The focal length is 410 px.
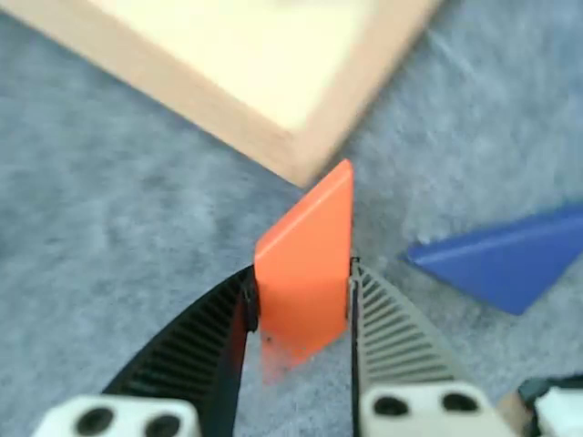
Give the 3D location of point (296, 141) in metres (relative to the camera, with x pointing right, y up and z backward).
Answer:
(0.001, 0.021, -0.111)

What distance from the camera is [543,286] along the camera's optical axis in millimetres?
135

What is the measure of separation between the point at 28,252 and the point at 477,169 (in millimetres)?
144

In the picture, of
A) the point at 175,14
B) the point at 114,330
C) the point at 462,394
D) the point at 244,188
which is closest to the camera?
the point at 462,394

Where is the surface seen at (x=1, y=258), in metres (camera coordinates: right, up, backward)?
(-0.095, -0.013, -0.134)

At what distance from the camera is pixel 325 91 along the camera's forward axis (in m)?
0.11

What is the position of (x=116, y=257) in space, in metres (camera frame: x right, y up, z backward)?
(-0.058, -0.012, -0.135)

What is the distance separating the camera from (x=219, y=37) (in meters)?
0.10

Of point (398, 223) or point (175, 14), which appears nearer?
point (175, 14)

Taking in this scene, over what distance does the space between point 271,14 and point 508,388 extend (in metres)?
0.17

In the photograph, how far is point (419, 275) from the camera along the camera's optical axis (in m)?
0.14

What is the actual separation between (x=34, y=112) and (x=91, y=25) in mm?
33

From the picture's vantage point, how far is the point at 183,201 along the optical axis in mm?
127

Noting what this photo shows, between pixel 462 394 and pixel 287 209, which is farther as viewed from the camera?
pixel 287 209

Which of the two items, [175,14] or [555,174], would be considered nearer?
[175,14]

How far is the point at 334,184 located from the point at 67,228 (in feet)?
0.28

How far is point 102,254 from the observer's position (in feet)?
0.44

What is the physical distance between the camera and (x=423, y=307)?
0.15m

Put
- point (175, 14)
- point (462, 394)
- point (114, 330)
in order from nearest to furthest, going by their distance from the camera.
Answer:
point (462, 394) < point (175, 14) < point (114, 330)

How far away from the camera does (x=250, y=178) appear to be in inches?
4.88

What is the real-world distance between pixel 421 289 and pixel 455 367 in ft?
0.20

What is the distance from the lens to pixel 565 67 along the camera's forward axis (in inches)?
4.34
